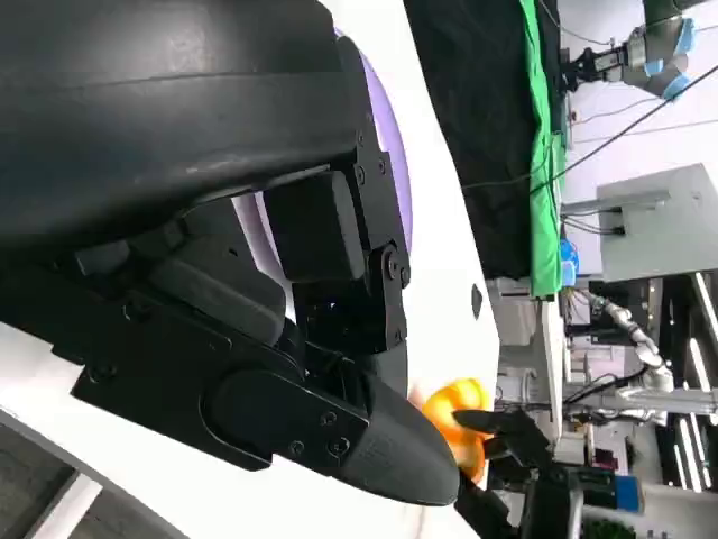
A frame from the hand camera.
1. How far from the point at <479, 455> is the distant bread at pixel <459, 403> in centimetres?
It's about 4.5 centimeters.
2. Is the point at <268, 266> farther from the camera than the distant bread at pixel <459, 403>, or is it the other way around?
The distant bread at pixel <459, 403> is farther.
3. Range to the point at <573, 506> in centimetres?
Around 28.5 centimeters.
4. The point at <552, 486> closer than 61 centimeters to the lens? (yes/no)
Yes
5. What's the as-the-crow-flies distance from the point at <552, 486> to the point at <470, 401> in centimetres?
About 11.1 centimeters.
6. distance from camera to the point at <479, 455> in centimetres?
Depth: 36.7 centimeters.
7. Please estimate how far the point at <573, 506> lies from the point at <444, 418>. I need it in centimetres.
Roughly 11.7 centimeters.
